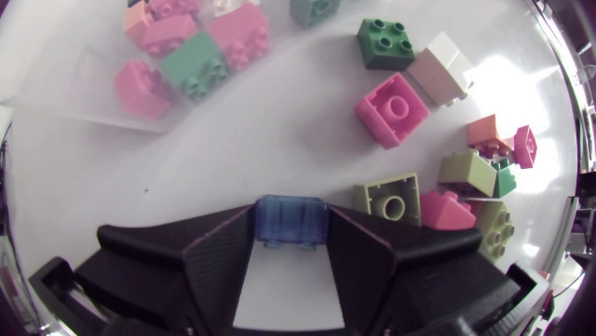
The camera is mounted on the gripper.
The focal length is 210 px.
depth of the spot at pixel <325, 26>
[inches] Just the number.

5.2

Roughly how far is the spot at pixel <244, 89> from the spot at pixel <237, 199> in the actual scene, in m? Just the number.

0.068

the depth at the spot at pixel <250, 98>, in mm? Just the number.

126

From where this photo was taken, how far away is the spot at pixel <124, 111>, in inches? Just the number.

3.0

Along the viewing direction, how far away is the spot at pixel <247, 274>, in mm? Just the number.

112

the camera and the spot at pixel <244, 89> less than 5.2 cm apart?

No

